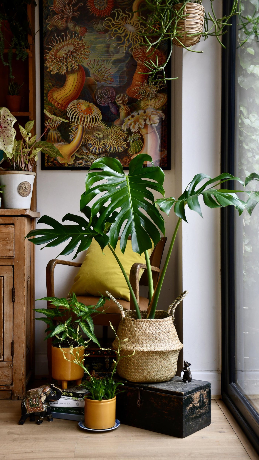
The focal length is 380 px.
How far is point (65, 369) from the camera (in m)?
1.855
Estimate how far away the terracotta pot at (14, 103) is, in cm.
252.3
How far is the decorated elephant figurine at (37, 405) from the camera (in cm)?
174.9
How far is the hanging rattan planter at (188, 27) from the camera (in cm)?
187.8
